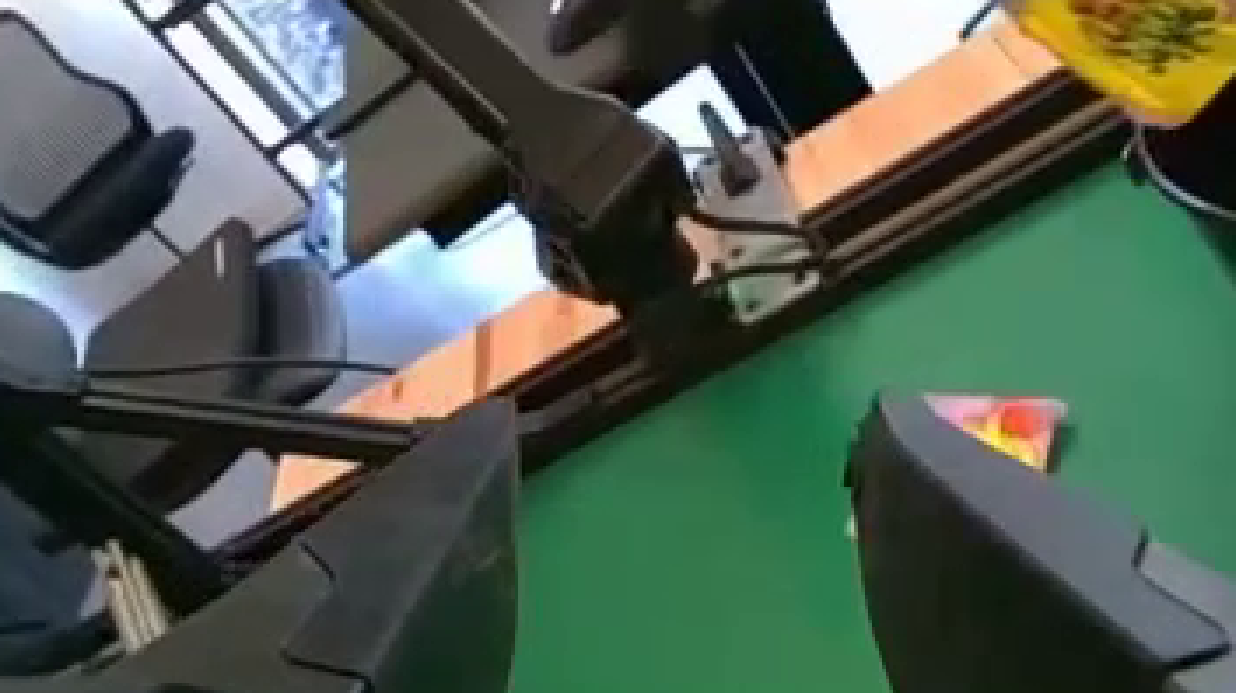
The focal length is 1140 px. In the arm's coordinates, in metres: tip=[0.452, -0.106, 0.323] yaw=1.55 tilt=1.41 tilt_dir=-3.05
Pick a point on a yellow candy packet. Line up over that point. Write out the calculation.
Yellow candy packet: pixel (1167, 5)
Going straight down, the gripper lands: below the picture
Offset right in the picture ≈ 0.109 m
Offset up in the picture ≈ 0.233 m
Picture right, in the arm's axes = (cos(yaw), sin(yaw)) = (cos(1.55), sin(1.55)) = (0.021, 1.000)
Picture up, in the arm's axes = (-sin(yaw), cos(yaw)) = (-1.000, 0.021)
Move = offset right × picture right + offset up × picture up = 0.109 × (0.021, 1.000) + 0.233 × (-1.000, 0.021) = (-0.231, 0.114) m
New position = tip + move = (0.452, -0.106) + (-0.231, 0.114) = (0.221, 0.008) m
Length of the move = √((-0.231)² + 0.114²) = 0.258 m
Lined up before moving (within 0.02 m)? 0.258 ≥ 0.02, so no
